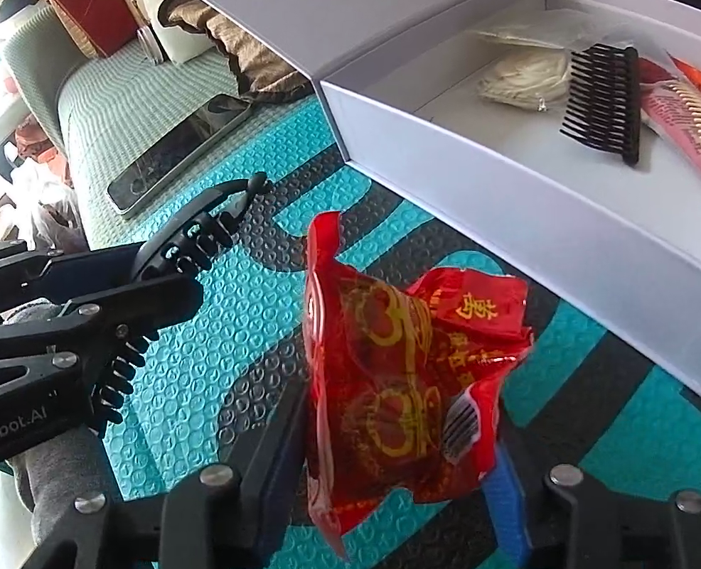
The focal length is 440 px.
Taking depth into account, the spot at pixel (99, 243) and the spot at pixel (594, 252) are fourteen inches apart.
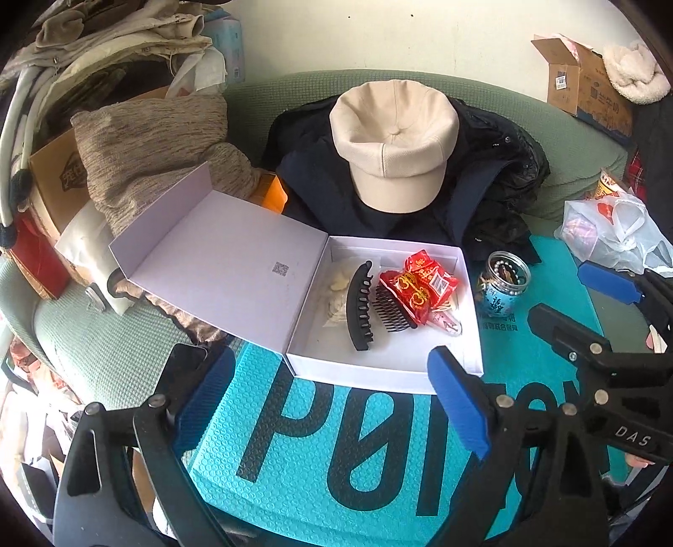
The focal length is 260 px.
Taking depth into account, the spot at pixel (441, 129) and the spot at pixel (402, 425) are fifteen inches apart.
